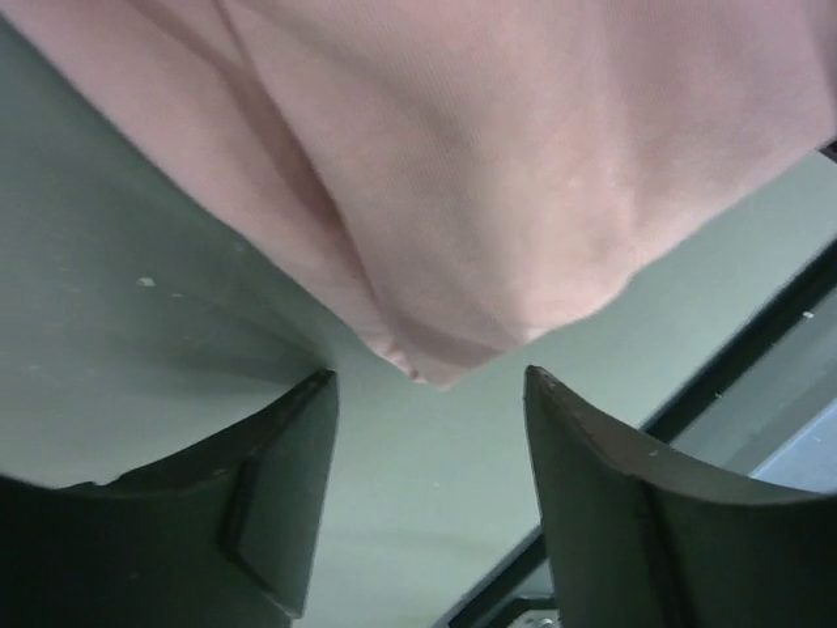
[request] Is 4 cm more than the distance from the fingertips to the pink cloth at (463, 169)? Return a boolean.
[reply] false
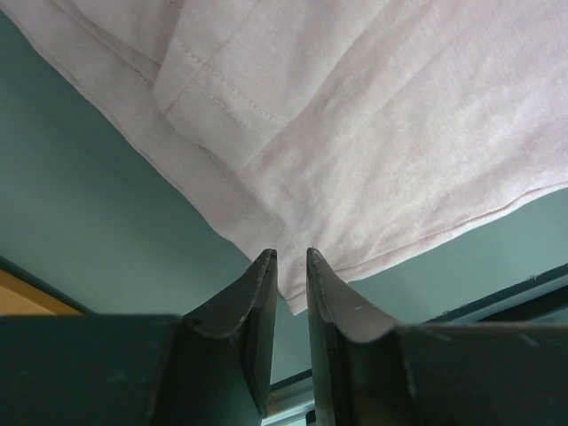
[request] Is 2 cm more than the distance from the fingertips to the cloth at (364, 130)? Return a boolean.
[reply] false
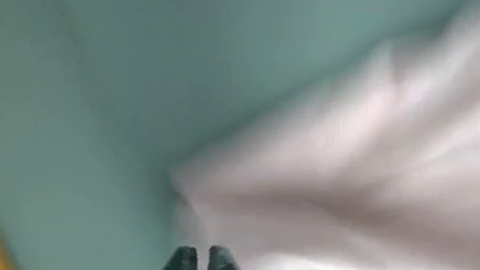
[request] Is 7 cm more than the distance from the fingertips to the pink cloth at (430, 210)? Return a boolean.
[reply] false
